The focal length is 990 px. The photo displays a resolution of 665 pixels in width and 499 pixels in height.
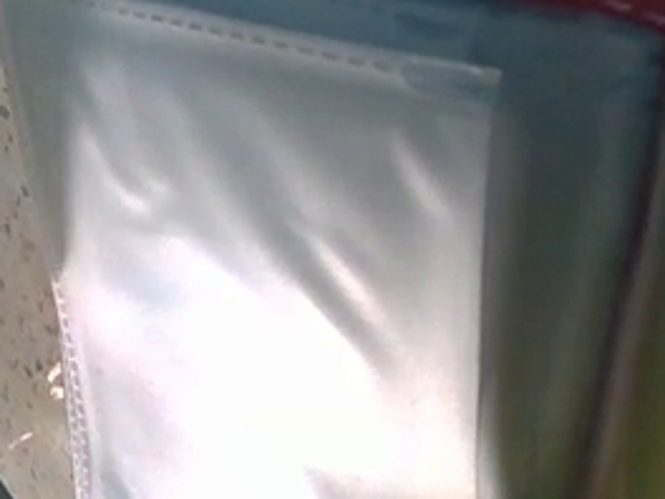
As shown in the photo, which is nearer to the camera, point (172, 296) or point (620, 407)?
point (620, 407)

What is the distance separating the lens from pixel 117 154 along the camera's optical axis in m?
0.095

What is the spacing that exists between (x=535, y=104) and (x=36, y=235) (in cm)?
12.1

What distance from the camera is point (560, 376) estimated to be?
7.4cm

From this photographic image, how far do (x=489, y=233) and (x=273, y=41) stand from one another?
22 mm

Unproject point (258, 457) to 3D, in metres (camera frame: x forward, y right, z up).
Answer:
(0.101, -0.008, -0.021)

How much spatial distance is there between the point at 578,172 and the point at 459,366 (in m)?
0.019

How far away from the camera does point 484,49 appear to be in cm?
6.9

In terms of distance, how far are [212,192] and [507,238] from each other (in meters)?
0.029

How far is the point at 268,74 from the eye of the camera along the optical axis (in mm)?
79

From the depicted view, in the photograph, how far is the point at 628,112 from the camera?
6.4cm

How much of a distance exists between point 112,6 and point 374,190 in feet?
0.101

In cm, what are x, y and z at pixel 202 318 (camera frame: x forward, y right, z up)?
(9.8, -1.3, -0.7)

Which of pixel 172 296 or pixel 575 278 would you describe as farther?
pixel 172 296

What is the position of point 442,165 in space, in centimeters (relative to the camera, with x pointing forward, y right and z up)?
(7.2, 0.8, 0.6)

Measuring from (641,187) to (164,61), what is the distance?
0.041m

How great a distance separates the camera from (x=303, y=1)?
76 mm

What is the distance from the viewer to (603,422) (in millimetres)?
74

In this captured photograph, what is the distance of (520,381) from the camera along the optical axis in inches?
2.95

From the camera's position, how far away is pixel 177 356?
0.339 ft
